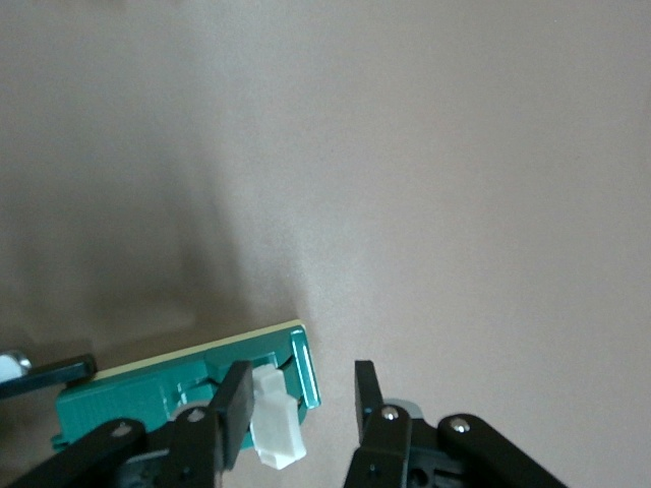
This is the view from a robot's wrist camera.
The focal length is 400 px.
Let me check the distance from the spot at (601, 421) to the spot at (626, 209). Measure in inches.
6.2 in.
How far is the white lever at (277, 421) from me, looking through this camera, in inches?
5.9 in.
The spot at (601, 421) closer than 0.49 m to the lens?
Yes.
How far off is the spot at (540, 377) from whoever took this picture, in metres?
0.272 m.
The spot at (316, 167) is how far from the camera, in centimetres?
23.7 cm.
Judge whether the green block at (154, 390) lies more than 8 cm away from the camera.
Yes.
